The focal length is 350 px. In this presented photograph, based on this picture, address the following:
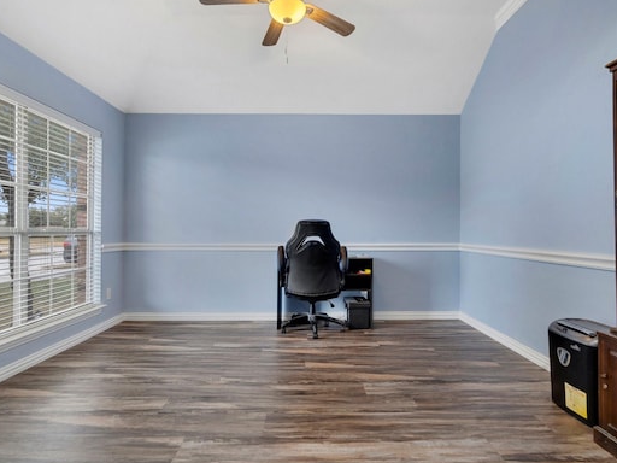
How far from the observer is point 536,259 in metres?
2.69

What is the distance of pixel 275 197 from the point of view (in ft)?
13.4

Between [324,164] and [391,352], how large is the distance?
2.16 meters

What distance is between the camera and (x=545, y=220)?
2.60m

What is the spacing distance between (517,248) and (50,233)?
3904mm

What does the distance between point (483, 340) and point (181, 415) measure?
8.75 feet

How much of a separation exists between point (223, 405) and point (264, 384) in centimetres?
35

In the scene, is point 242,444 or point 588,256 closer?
point 242,444

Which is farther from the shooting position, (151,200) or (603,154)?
(151,200)

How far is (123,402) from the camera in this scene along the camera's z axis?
2162 millimetres

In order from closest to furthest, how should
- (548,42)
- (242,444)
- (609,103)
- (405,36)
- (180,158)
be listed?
(242,444) < (609,103) < (548,42) < (405,36) < (180,158)

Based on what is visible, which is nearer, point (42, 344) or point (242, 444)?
point (242, 444)

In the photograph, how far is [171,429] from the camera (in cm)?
187

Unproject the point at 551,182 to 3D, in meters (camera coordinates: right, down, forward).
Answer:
(1.77, -0.36, 2.53)

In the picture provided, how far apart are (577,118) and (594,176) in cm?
43

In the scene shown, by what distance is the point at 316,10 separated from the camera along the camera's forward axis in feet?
7.99

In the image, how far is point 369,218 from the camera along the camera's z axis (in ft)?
13.3

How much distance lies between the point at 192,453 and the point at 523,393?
1.98m

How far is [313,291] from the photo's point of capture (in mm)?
3453

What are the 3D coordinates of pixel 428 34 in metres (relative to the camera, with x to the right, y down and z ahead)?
(1.12, -1.84, 3.26)

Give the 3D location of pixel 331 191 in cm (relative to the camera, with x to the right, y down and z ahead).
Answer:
(28, -47, 407)

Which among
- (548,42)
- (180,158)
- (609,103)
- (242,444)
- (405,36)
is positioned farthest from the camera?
(180,158)

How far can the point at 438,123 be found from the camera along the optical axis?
4062mm
